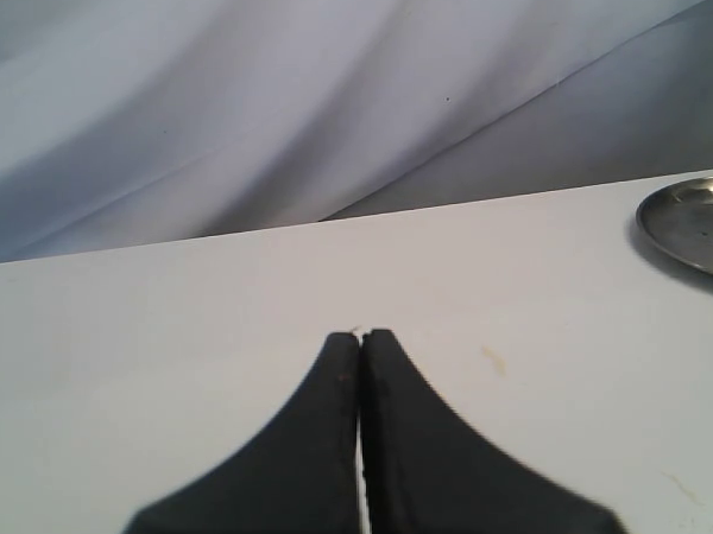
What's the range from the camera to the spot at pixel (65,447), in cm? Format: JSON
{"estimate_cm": 36.7}
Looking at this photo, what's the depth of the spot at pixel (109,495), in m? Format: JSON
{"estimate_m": 0.331}
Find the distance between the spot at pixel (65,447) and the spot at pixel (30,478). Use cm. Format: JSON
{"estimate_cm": 2.5}
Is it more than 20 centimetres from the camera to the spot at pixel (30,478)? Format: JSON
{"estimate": true}
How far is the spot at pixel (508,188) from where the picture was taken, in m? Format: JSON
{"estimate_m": 0.864}
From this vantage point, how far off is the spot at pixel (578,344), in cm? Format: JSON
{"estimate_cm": 39.8}
